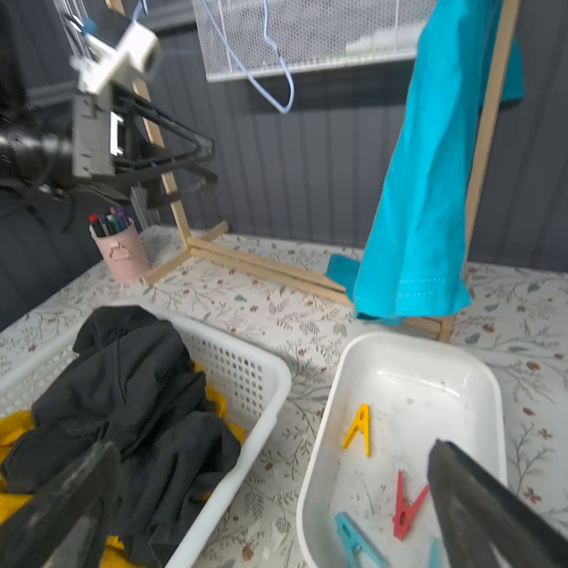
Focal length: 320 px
Which way should you move, and how far in each direction, so you point directly at the red clothespin at pixel (x=406, y=511), in centimetres? Digits only. Use signs: + is right and down. [12.5, 24.3]
What's the approach distance from the fingertips to the red clothespin at pixel (x=406, y=511), in centimetres? Digits only. 12.3
